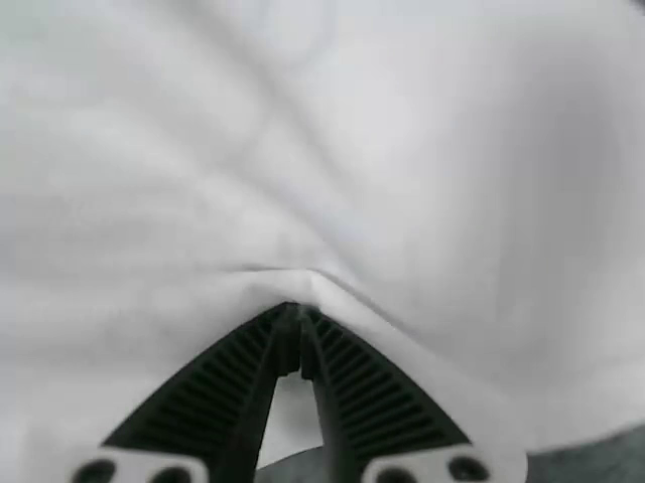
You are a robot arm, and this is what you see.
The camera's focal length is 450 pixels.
point (623, 223) depth (from camera): 14.7 centimeters
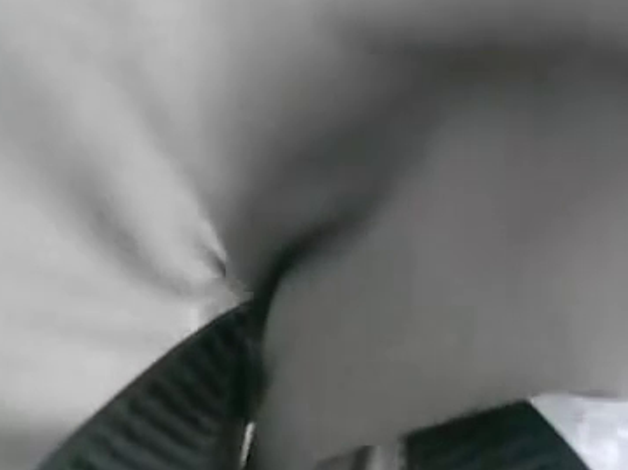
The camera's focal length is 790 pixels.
point (513, 439) depth (from camera): 9.9 centimeters
